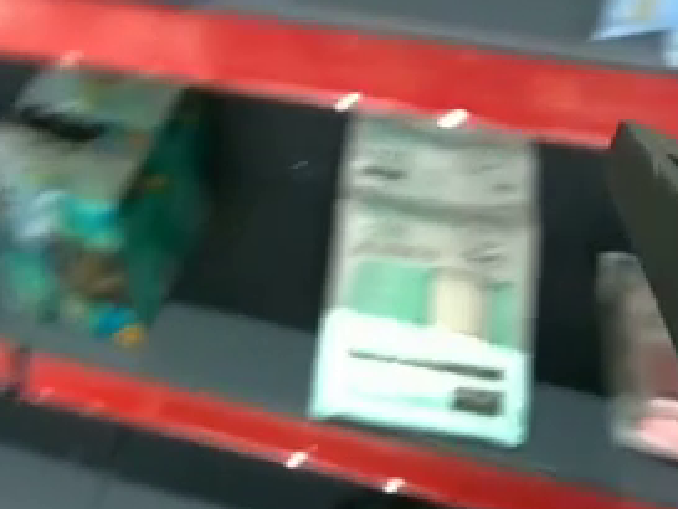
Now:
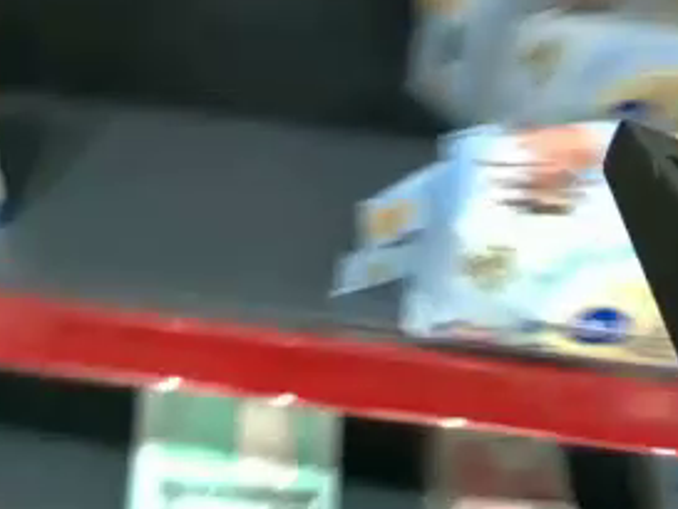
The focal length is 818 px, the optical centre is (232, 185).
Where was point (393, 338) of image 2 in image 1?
[661, 67]
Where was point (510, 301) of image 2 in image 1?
out of view
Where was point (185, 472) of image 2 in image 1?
[374, 340]
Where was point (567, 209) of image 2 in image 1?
out of view
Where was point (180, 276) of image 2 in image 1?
[450, 17]
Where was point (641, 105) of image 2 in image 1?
out of view
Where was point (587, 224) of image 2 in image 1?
out of view
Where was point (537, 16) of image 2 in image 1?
out of view
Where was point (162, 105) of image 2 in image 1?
out of view
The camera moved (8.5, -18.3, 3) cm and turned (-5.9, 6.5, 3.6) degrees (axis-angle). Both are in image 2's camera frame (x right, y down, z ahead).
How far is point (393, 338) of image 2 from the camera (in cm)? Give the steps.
In image 1: (661, 67)
Lens distortion: small
Without the rotation = (661, 67) rotated by (5.9, -6.5, -3.6) degrees = (546, -36)
Shift in y = -36 − 338 = -374 px
Pixels from centre = -36 − 185 = -221 px
Depth = (focal length × move down − pixels from centre × move ahead) / shift = (818 × (-18.3) − (-221) × 3) / (-374) = (-14969.4 − (-663)) / (-374) = -14306.4 / (-374) = 38.3 cm
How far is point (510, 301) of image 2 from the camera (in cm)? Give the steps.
In image 1: out of view, so can't triangulate
Depth by eye ≈ 33.0 cm
